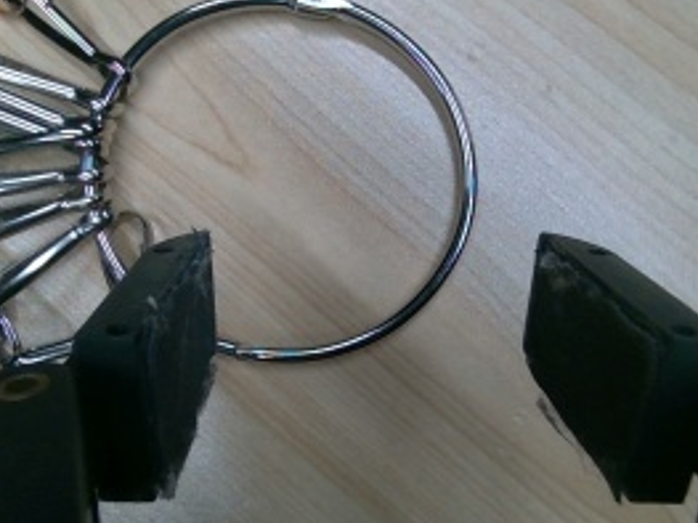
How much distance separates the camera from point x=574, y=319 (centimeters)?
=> ~8.7 cm
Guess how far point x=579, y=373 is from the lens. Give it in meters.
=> ~0.085 m
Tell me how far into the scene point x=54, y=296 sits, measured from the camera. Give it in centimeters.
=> ~12.9 cm
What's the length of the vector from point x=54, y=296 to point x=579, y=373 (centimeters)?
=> ~11.1 cm
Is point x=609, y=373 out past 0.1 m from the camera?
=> no
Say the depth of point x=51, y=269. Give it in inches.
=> ~5.1 in
